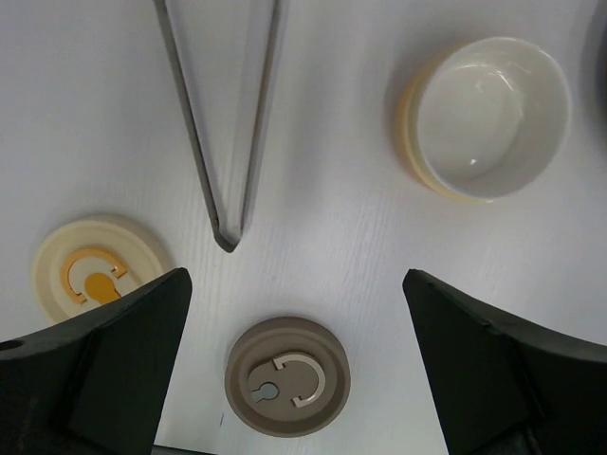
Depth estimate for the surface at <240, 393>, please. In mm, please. 340 millimetres
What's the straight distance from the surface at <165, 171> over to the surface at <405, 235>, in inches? 8.4 inches
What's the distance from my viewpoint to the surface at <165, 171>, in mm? 309 millimetres
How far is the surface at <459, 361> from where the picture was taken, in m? 0.102 metres
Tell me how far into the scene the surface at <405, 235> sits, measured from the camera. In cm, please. 32.6 centimetres
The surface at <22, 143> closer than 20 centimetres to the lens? no
